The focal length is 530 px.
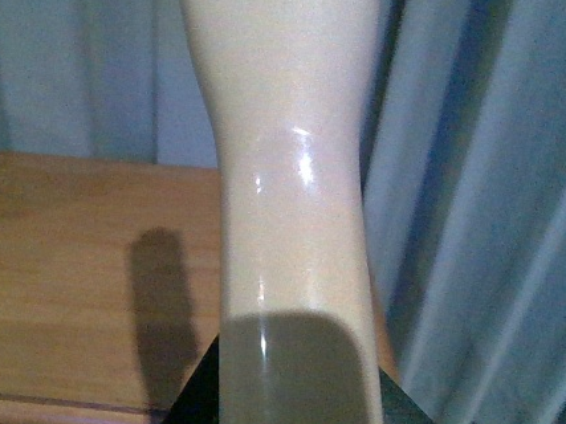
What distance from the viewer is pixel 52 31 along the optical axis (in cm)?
60.0

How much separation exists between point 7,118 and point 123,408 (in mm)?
447

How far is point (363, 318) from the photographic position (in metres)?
0.076

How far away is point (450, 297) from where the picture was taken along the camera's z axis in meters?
0.741

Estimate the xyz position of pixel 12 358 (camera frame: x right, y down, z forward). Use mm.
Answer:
(-220, 119, 406)

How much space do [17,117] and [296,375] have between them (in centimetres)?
68.7

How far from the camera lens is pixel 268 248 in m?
0.077

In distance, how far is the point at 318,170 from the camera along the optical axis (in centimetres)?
8.3

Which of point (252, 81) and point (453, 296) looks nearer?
point (252, 81)

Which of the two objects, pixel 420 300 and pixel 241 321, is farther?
pixel 420 300

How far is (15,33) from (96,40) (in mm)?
94

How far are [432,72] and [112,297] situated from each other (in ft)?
1.409

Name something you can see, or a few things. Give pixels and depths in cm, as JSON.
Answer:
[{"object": "glossy beige handle", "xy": [279, 110], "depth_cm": 8.5}]

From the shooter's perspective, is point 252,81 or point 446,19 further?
point 446,19

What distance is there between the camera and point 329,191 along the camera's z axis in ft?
0.268

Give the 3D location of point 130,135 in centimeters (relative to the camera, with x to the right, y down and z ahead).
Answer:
(-20.1, -10.0, 68.5)

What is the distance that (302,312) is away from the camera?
0.072 meters

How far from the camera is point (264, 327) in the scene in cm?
7.2
